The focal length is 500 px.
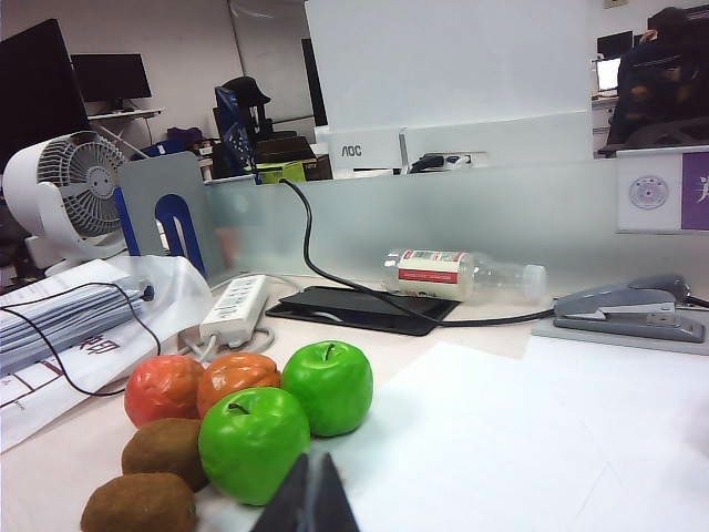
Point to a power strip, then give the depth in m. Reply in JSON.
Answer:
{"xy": [236, 309], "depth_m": 0.648}

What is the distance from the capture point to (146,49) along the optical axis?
13.278ft

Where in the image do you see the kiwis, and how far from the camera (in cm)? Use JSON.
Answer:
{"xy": [139, 503], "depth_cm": 32.2}

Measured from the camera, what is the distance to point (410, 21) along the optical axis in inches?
31.01

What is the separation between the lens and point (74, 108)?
134.3 cm

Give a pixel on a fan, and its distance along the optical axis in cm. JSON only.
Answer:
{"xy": [69, 188], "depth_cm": 92.0}

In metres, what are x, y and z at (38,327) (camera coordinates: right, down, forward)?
(-0.402, 0.079, 0.631)

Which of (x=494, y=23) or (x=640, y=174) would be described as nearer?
(x=640, y=174)

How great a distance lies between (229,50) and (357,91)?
4199mm

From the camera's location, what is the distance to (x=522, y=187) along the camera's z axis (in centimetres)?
60.6

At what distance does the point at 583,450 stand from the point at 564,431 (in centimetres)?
2.4

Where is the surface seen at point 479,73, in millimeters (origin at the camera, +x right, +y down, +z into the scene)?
(173, -279, 739)

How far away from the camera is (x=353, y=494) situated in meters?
0.365

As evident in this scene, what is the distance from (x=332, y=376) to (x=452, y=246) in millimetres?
341

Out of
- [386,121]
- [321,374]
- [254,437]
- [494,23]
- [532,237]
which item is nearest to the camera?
[254,437]

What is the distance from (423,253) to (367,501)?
1.196ft

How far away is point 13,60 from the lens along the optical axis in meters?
1.369

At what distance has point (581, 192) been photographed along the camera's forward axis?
22.39 inches

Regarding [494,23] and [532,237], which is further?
[494,23]

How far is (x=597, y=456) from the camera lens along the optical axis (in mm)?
360
